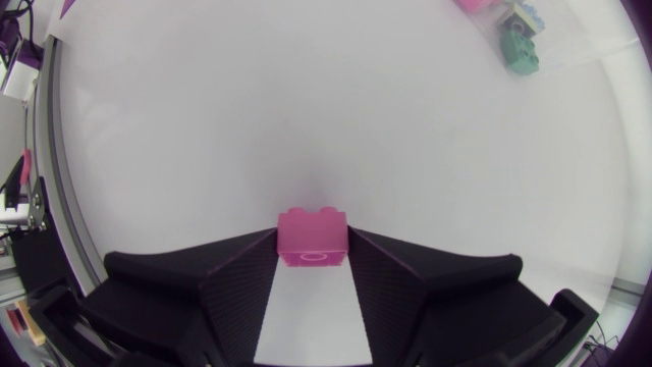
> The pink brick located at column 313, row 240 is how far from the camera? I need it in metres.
It's roughly 0.12m from the lens.
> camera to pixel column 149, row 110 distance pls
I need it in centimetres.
14cm from the camera.
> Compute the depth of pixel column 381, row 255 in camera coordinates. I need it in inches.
3in.
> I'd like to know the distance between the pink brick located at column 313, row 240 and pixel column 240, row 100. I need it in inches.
~4in
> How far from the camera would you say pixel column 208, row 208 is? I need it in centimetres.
About 13cm from the camera.
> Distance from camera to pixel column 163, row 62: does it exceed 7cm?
Yes.
